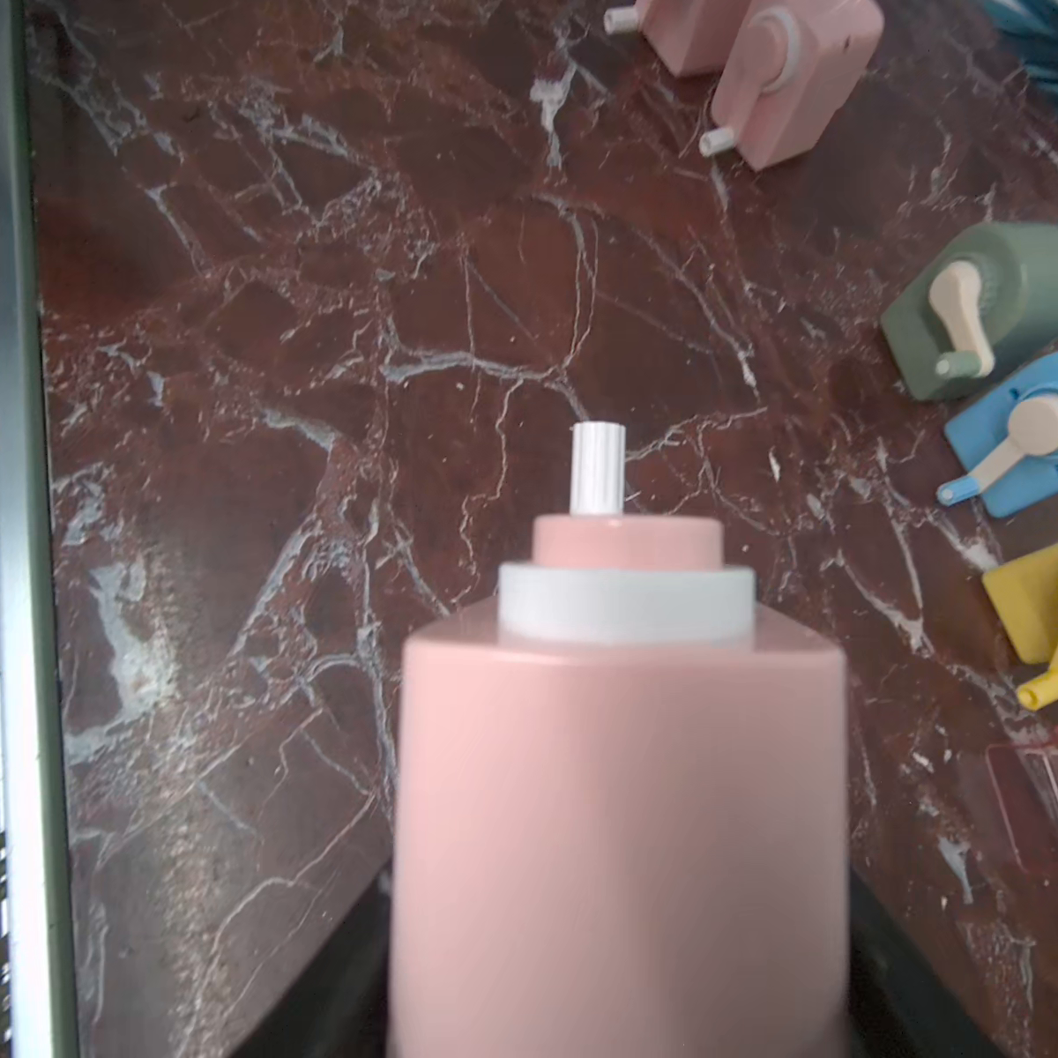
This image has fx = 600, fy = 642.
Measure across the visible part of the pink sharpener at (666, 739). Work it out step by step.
Actual size: about 5.3 cm
Opposite edges: (398, 739), (845, 739)
Apparent size = 845 - 398 = 447 px
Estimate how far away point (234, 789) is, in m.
0.200
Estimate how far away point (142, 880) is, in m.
0.186
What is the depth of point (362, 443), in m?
0.252
